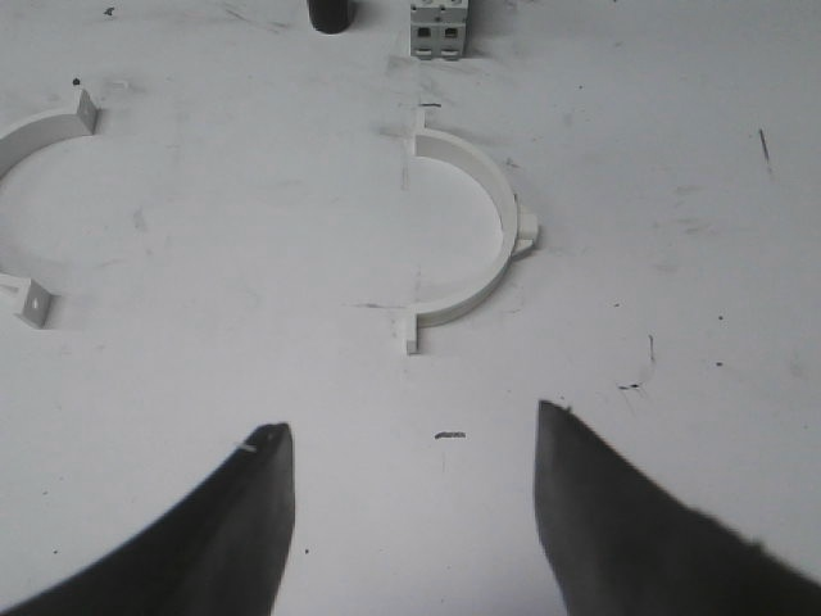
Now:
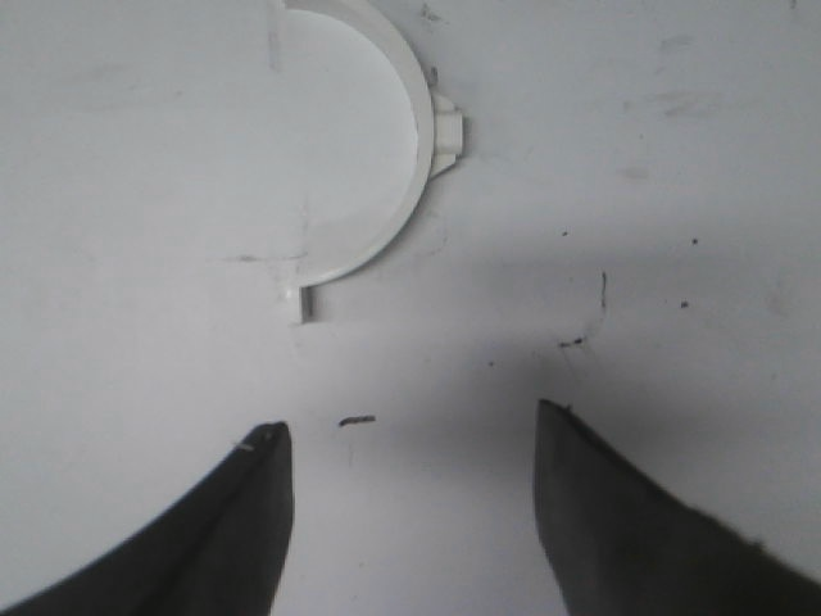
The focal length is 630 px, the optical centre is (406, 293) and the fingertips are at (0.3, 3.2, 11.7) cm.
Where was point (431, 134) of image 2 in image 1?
[515, 225]
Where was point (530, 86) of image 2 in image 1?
[585, 208]
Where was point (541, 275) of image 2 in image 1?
[600, 333]
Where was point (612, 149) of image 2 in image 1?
[648, 251]
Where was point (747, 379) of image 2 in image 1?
[782, 427]
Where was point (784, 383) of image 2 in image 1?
[812, 431]
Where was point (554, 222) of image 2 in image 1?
[608, 297]
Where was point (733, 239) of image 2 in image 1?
[751, 319]
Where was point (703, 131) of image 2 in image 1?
[716, 244]
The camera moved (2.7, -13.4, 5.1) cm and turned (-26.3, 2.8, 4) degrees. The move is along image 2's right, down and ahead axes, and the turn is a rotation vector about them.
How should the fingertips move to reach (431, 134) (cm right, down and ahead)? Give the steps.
In image 1: (515, 225)
Lens distortion: small
Without the rotation = (515, 225) rotated by (26.3, -2.8, -4) degrees = (482, -114)
Disparity in y = -114 - 134 = -248 px
Pixels from centre = -114 - 293 = -407 px
Depth = (focal length · move down - pixels from centre · move ahead) / disparity = (630 · (-13.4) - (-407) · 5.1) / (-248) = (-8442 - (-2075.7)) / (-248) = -6366.3 / (-248) = 25.7 cm
Right of the camera = (x - centre x) · depth / focal length = (431 - 406) · 25.7 / 630 = 1.0 cm
Down from the camera = (y - centre y) · depth / focal length = (134 - 293) · 25.7 / 630 = -6.5 cm
Offset = (right, down, depth) - fingertips = (1.0, -6.5, 25.7) - (0.3, 3.2, 11.7) = (0.7, -9.7, 14.0) cm
Between the fingers? no
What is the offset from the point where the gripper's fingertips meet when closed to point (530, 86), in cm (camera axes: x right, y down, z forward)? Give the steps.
In image 1: (585, 208)
Lens distortion: small
Without the rotation = (585, 208) rotated by (26.3, -2.8, -4) degrees = (565, -143)
Disparity in y = -143 - 86 = -229 px
Pixels from centre = -143 - 293 = -436 px
Depth = (focal length · move down - pixels from centre · move ahead) / disparity = (630 · (-13.4) - (-436) · 5.1) / (-229) = (-8442 - (-2223.6)) / (-229) = -6218.4 / (-229) = 27.2 cm
Right of the camera = (x - centre x) · depth / focal length = (530 - 406) · 27.2 / 630 = 5.4 cm
Down from the camera = (y - centre y) · depth / focal length = (86 - 293) · 27.2 / 630 = -8.9 cm
Offset = (right, down, depth) - fingertips = (5.4, -8.9, 27.2) - (0.3, 3.2, 11.7) = (5.1, -12.1, 15.5) cm
Between the fingers? no
